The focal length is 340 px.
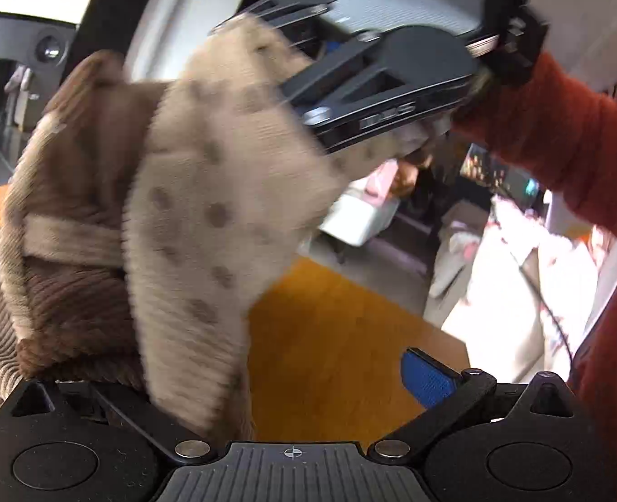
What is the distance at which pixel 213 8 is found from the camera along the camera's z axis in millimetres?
1994

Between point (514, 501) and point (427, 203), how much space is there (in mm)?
4105

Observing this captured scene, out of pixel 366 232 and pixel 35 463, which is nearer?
pixel 35 463

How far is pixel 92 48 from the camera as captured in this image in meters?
1.119

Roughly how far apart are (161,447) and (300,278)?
0.303 meters

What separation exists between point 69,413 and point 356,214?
184.5 cm

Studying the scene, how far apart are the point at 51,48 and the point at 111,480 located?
1.633m

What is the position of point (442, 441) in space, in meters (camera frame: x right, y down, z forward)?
(0.028, 0.039, 0.058)

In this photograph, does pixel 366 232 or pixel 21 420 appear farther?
pixel 366 232

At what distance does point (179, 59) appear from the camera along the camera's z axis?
2.025 meters

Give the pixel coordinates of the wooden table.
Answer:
(336,341)

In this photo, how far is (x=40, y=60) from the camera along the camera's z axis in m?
0.902

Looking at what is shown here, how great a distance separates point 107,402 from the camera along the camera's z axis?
0.223 ft

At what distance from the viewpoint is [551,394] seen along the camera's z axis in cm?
6.8

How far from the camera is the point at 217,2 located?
6.521 feet

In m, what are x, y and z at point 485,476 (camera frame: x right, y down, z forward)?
(0.034, 0.042, 0.047)

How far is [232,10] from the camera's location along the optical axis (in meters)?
2.151
